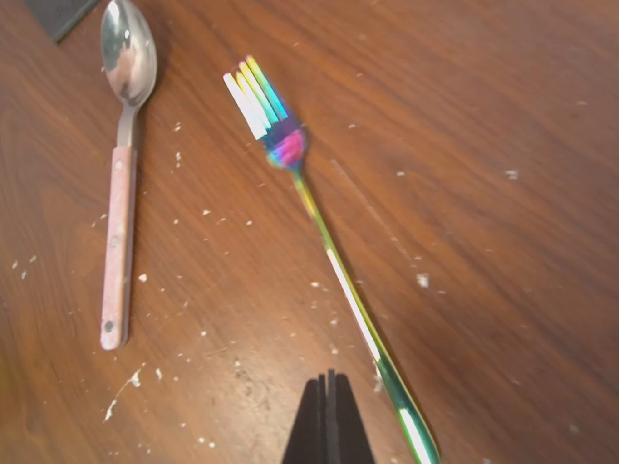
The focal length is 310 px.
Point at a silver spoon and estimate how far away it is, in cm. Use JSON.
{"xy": [129, 56], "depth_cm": 20.1}
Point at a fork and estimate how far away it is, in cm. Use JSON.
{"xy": [274, 125], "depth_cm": 18.2}
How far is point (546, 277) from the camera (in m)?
0.140
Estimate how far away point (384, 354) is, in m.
0.148
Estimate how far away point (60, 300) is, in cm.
20.3
